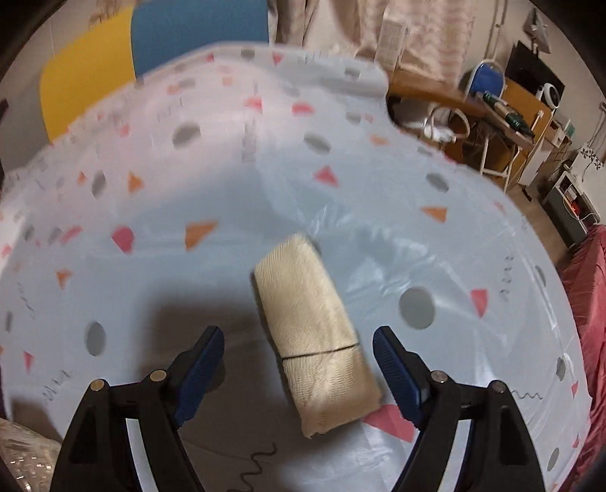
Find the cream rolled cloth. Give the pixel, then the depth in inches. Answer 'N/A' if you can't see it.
column 314, row 325, 4.6 inches
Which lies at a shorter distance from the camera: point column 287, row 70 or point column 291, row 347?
point column 291, row 347
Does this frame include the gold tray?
No
